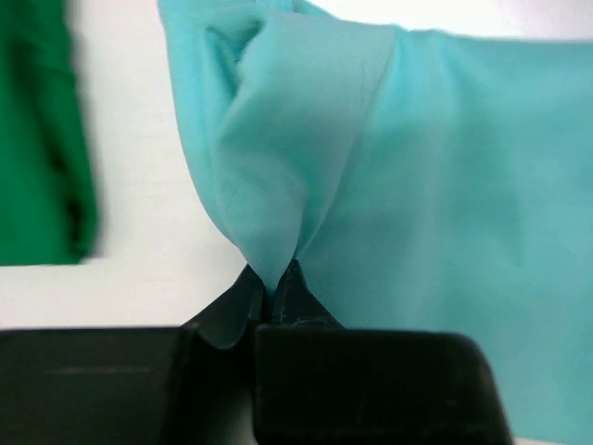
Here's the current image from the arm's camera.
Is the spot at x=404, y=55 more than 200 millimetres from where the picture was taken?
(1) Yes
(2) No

(2)

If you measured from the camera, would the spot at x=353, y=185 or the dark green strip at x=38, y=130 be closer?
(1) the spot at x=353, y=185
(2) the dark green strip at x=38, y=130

(1)

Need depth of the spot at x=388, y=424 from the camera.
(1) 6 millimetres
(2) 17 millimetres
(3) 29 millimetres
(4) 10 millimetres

(3)

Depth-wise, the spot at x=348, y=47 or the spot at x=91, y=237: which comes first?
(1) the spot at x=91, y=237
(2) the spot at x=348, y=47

(2)

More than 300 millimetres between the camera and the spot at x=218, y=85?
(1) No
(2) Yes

(1)

